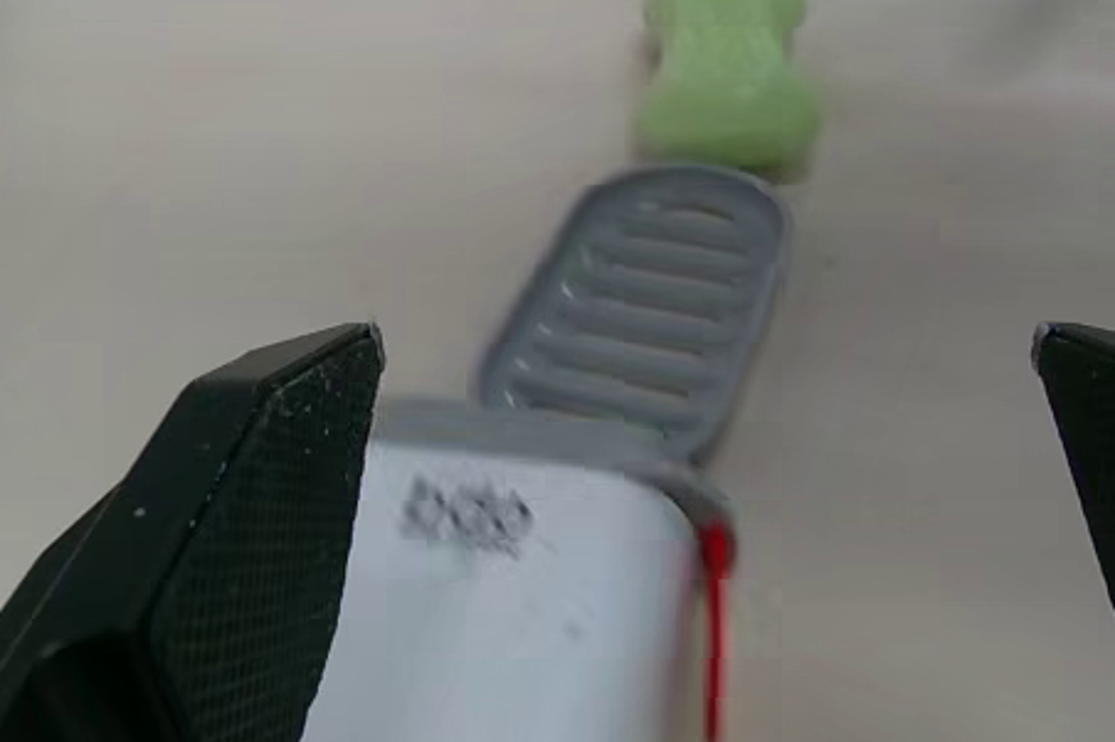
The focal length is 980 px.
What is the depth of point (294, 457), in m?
0.078
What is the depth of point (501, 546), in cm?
15.1
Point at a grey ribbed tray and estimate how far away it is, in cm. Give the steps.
Pixel: (647, 294)
Opposite edges: (538, 265), (762, 335)
Size in pixels = √((762 - 538)² + (335 - 265)²) = 235 px
True size ≈ 5.6 cm
Depth = focal length × true size / size in pixels = 980 × 5.6 / 235 = 23.4 cm
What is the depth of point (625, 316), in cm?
22.8
